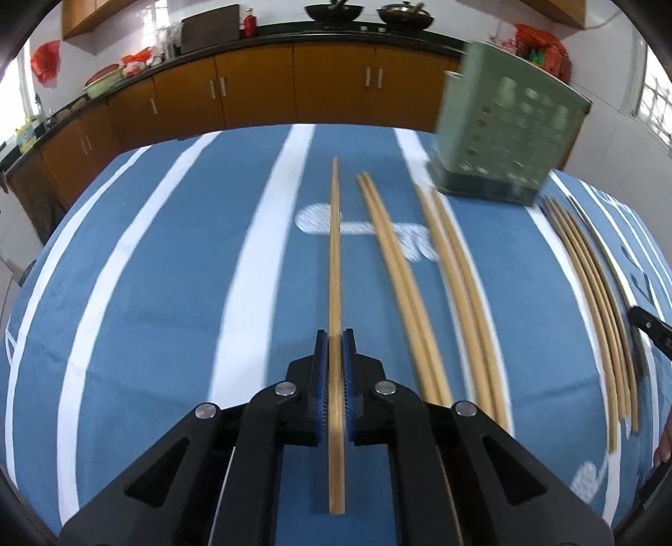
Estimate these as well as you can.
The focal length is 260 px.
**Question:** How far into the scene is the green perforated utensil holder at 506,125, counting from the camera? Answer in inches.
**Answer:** 6.0

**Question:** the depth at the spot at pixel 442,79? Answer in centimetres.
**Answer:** 96.2

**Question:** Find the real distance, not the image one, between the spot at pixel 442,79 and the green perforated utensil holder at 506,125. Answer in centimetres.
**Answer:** 125.2

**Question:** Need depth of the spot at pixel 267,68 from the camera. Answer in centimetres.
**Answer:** 91.5

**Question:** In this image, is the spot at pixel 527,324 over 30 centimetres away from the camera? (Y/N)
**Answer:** N

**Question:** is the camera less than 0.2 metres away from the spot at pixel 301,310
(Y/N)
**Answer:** Y

